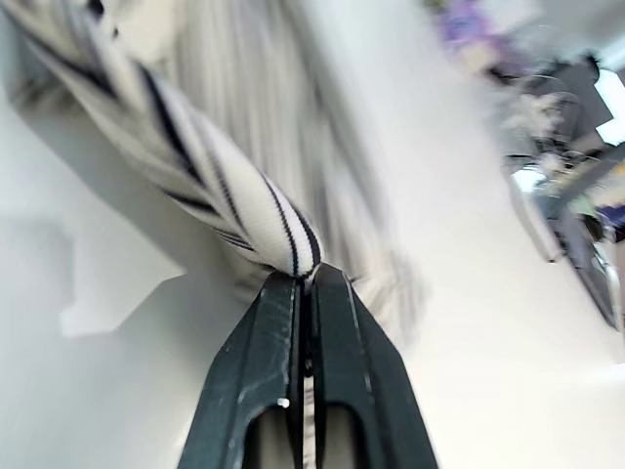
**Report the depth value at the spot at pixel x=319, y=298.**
Roughly 72 millimetres

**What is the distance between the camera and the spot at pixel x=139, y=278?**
Roughly 107 millimetres

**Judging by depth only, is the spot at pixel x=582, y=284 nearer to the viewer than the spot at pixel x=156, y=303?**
No

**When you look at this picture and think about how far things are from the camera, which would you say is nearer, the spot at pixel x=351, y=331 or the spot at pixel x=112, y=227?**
The spot at pixel x=351, y=331

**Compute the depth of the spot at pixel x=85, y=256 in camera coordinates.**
Roughly 100 millimetres

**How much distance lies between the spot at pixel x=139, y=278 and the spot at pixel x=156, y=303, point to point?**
Roughly 11 millimetres

